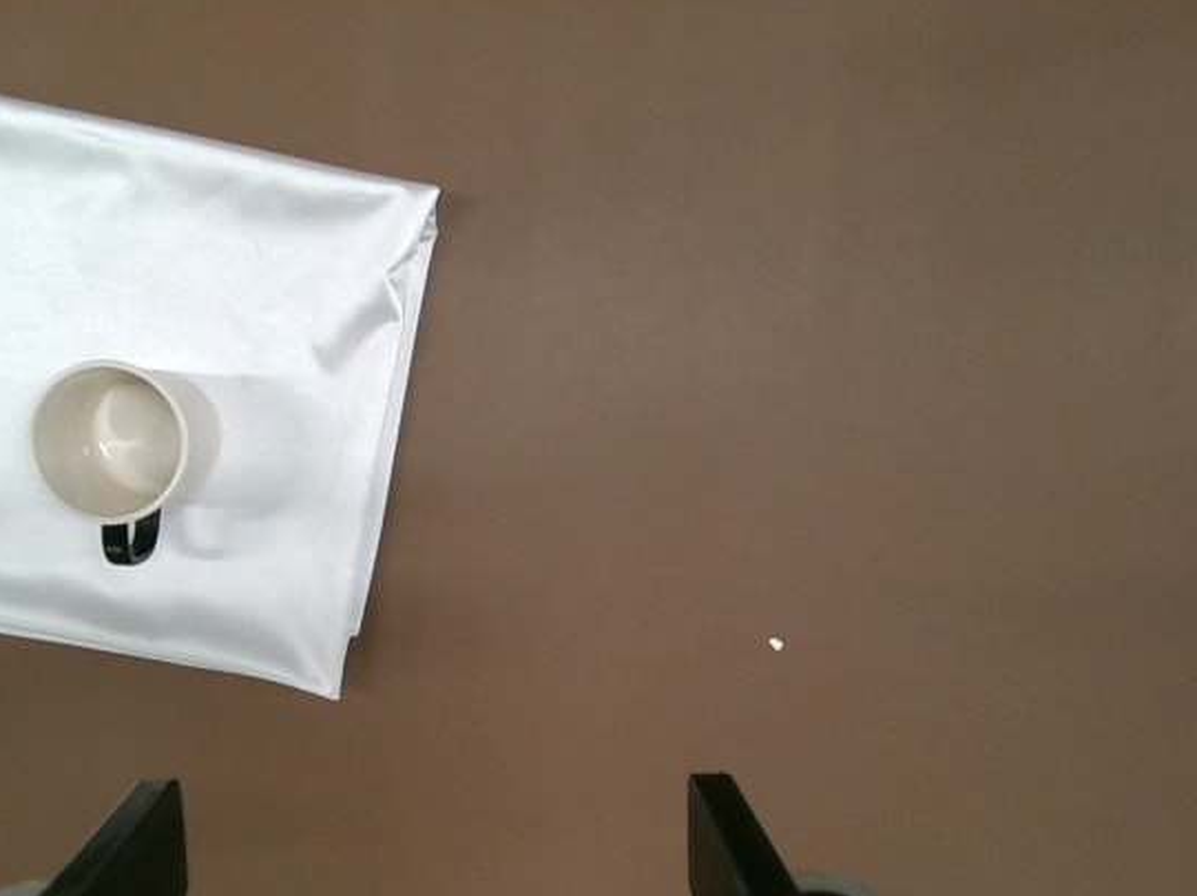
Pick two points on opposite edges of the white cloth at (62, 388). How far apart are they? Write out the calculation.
True span ≈ 34.6 cm
Endpoints: (17, 633), (112, 122)
Span in pixels = √((112 − 17)² + (633 − 122)²) = 520 px
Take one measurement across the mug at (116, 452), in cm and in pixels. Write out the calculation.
True span ≈ 10.5 cm
Endpoints: (38, 407), (178, 488)
Span in pixels = √((178 − 38)² + (488 − 407)²) = 162 px
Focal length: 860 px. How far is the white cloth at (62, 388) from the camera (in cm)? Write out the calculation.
Distance = focal length × true span ÷ span in pixels = 860 × 34.6 ÷ 520 = 57.2 cm
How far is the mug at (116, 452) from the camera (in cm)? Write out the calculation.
Distance = focal length × true span ÷ span in pixels = 860 × 10.5 ÷ 162 = 55.7 cm
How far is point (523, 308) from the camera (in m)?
0.580
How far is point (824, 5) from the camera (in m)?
0.569
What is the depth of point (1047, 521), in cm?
60.9
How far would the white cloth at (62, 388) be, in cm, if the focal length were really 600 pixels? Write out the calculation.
Distance = focal length × true span ÷ span in pixels = 600 × 34.6 ÷ 520 = 39.9 cm
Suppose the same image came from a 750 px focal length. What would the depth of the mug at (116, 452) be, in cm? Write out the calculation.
Distance = focal length × true span ÷ span in pixels = 750 × 10.5 ÷ 162 = 48.6 cm
